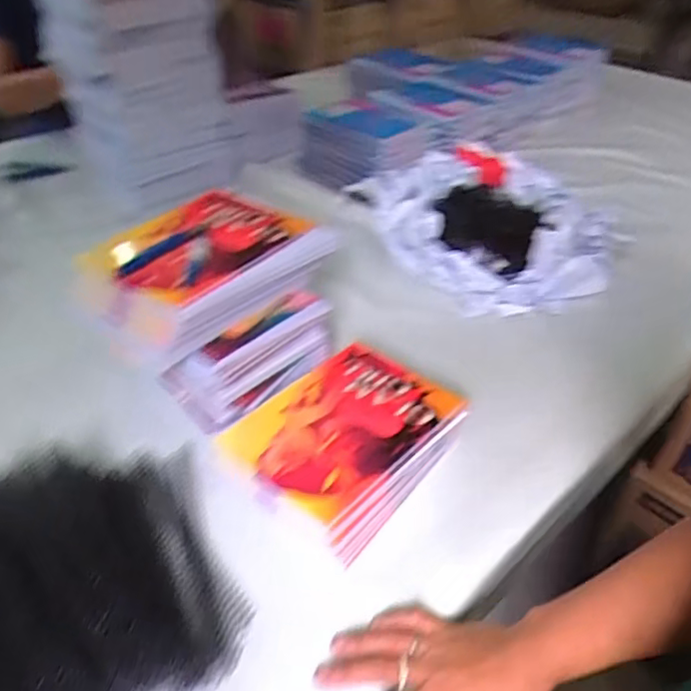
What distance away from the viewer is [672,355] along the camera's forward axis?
0.728 meters

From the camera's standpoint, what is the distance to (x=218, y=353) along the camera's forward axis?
53.9cm

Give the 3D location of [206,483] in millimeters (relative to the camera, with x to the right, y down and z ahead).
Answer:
(-133, 132, 573)

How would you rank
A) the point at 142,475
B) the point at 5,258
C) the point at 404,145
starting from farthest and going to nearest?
the point at 404,145, the point at 5,258, the point at 142,475

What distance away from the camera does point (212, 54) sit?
102.7 centimetres

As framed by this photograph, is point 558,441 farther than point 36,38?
No

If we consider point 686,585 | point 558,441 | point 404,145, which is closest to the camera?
point 686,585

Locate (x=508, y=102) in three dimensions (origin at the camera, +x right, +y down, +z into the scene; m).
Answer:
(0.332, -0.495, 1.222)

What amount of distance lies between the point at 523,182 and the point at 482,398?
41.7cm

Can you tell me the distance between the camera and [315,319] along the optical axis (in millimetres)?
607

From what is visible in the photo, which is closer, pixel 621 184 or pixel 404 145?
pixel 404 145

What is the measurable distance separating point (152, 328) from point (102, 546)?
191mm

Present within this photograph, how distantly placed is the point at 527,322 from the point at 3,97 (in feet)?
3.918

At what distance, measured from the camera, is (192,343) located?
1.807 ft

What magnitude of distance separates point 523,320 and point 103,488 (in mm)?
526

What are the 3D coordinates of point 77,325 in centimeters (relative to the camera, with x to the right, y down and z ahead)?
(-32.7, -2.5, 73.2)

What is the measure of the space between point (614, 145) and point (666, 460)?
0.684 metres

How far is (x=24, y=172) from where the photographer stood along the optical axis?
1.159 meters

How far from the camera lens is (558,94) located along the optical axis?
4.249 ft

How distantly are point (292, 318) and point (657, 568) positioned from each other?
1.192 feet

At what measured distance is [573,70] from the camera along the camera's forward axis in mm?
1370

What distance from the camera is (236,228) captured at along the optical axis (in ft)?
2.004
